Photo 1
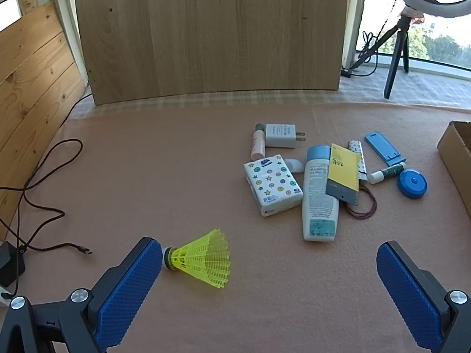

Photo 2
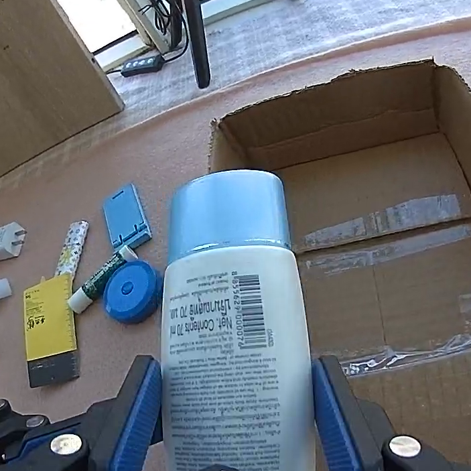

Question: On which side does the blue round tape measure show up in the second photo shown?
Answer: left

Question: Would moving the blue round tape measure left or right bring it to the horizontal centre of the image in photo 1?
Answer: left

